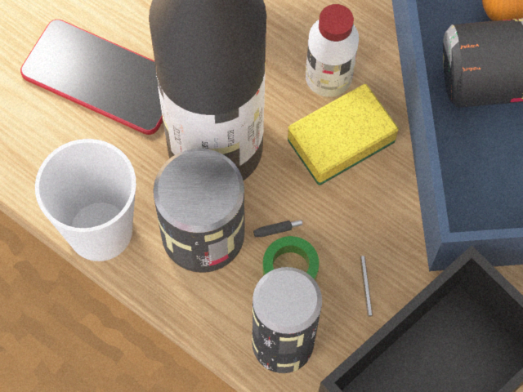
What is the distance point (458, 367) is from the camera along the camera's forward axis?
3.452 feet

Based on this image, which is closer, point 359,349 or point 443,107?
point 359,349

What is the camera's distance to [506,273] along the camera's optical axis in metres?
1.088

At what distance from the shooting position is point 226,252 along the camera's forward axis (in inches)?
41.46

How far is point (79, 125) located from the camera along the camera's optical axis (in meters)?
1.137

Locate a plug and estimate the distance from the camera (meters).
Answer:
(276, 228), 1.092 meters

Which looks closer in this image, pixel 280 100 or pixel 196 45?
pixel 196 45

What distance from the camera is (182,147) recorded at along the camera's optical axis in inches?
41.27

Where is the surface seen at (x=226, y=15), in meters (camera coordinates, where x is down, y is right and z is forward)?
(-0.129, -0.025, 0.875)

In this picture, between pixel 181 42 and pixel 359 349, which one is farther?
pixel 359 349

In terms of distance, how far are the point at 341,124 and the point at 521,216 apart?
18.2 centimetres

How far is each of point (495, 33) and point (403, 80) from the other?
109 mm

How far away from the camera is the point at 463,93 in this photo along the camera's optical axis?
1086mm

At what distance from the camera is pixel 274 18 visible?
46.54 inches

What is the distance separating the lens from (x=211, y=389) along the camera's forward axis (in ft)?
5.919

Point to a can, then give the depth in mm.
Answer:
(200,209), 989 mm

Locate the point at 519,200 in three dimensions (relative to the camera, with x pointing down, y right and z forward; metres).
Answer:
(0.004, 0.233, 1.111)

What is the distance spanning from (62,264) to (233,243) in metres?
0.875

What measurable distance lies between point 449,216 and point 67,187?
0.340 meters
